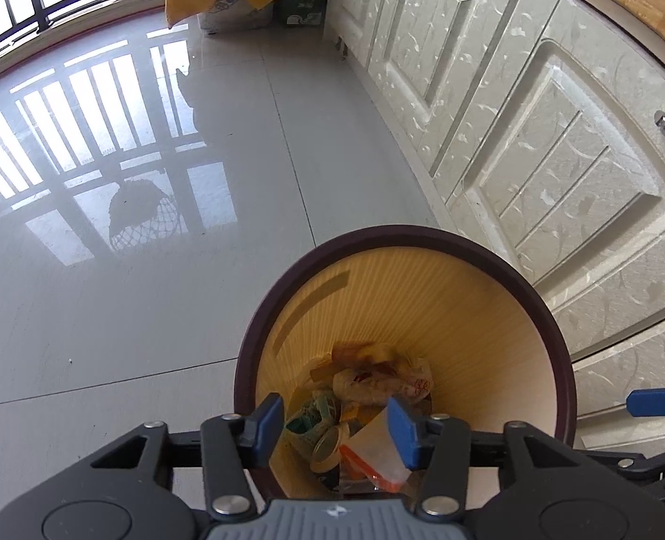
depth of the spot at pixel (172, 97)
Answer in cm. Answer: That's 73.9 cm.
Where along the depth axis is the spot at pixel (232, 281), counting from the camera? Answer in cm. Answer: Somewhere near 51.6 cm.
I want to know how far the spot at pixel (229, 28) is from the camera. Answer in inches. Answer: About 35.8 in.
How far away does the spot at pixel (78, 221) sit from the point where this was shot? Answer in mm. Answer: Close to 544 mm.
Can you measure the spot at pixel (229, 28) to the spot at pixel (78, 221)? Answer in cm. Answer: I'd say 79.1 cm.
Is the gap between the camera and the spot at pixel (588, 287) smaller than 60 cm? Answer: yes
